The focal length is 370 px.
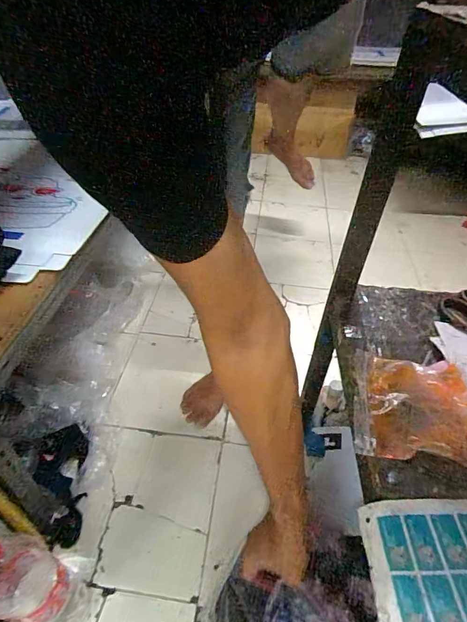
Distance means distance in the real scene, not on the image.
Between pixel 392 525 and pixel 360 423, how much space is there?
0.307 feet

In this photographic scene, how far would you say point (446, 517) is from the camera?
1.072 feet

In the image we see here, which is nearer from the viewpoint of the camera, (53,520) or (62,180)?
(53,520)

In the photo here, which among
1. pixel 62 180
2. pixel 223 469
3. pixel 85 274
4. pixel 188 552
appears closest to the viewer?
pixel 188 552

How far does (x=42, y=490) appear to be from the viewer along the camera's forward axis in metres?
0.73

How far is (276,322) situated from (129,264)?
991 mm

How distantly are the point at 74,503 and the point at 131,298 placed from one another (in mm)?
606

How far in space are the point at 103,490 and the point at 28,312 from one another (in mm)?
410

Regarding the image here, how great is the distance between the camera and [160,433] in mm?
883

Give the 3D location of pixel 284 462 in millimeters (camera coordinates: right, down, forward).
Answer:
(55, 164, 408)

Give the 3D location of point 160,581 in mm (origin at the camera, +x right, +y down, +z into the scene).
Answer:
(-129, 478, 670)

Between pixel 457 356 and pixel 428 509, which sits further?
pixel 457 356

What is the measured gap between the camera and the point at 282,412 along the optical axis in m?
0.38

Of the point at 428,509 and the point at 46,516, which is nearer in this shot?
the point at 428,509

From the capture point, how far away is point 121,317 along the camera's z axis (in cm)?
111.2

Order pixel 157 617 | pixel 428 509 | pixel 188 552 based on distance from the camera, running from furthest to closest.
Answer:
pixel 188 552 → pixel 157 617 → pixel 428 509

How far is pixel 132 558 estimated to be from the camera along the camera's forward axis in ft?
2.28

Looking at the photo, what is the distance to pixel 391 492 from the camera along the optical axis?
1.162 ft

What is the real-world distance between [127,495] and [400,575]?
24.32 inches

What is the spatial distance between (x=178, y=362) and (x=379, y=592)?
30.81 inches

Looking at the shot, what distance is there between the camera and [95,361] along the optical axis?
0.93 metres

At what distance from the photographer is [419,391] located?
401mm

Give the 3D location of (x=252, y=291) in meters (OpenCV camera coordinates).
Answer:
(0.016, -0.017, 0.319)
